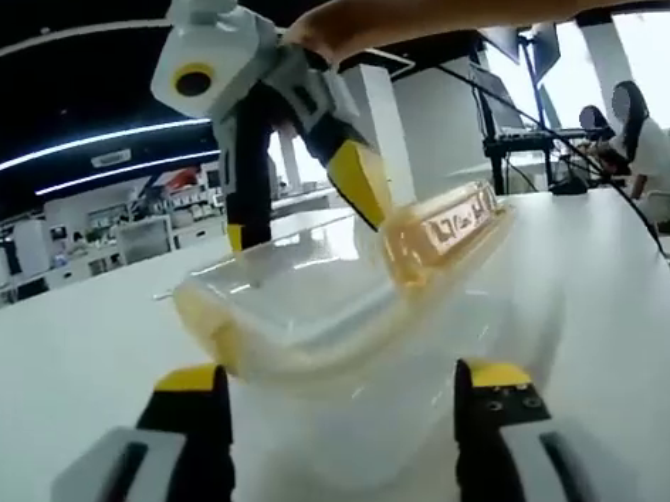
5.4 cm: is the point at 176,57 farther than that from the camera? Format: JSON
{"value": true}

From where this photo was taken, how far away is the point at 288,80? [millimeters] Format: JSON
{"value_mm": 156}

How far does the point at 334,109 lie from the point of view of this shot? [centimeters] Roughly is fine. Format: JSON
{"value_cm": 15}

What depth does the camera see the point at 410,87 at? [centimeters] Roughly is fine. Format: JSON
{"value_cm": 500}

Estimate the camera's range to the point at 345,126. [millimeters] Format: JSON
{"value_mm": 148}

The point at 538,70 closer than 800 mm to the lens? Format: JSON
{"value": false}

